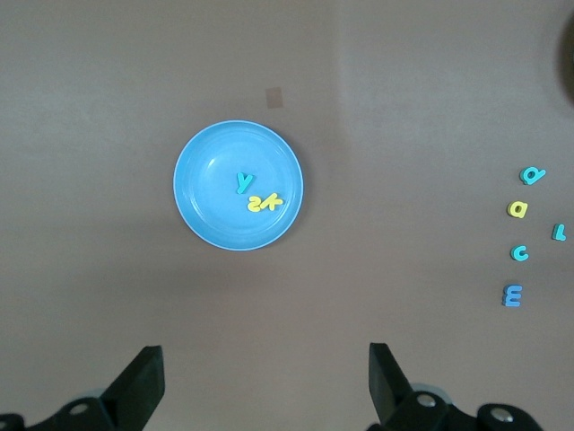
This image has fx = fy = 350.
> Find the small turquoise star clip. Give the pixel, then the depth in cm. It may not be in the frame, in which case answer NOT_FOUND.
NOT_FOUND
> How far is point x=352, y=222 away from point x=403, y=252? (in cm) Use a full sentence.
The distance from point x=352, y=222 to point x=403, y=252 is 9.8 cm.
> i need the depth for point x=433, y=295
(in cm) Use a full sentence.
From the lens, point x=433, y=295 is about 57.3 cm away.
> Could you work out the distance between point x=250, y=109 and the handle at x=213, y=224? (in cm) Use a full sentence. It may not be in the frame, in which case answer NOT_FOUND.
NOT_FOUND
